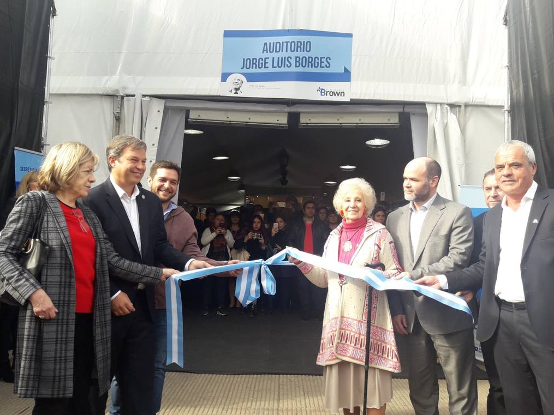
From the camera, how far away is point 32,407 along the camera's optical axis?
145 inches

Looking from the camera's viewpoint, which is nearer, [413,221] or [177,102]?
[413,221]

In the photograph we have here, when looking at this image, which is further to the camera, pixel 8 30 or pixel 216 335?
pixel 216 335

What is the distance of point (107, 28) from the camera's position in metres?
5.39

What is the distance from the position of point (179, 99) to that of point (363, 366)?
3.99 meters

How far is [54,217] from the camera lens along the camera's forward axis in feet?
6.97

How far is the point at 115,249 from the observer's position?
2.50 m

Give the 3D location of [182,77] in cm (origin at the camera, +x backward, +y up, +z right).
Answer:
(-531, 157, -114)

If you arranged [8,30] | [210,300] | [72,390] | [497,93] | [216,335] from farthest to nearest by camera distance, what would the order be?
[210,300], [216,335], [497,93], [8,30], [72,390]

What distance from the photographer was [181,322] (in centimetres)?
284

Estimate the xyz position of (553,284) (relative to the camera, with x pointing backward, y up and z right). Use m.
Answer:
(-2.34, -0.41, 1.47)

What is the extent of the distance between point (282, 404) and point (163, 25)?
14.7 feet

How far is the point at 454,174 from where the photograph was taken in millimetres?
5164

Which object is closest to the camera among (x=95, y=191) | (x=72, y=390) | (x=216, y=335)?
(x=72, y=390)

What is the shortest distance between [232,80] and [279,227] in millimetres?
3143

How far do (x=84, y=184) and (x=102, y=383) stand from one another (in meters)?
1.02

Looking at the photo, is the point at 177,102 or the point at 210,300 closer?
the point at 177,102

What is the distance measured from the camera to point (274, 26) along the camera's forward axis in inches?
210

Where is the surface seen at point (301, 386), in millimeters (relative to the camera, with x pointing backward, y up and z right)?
(-4322, -1763, 242)

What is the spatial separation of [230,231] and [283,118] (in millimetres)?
2988

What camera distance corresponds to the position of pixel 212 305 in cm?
801

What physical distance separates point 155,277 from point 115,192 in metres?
0.55

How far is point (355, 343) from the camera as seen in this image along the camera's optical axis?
2.79m
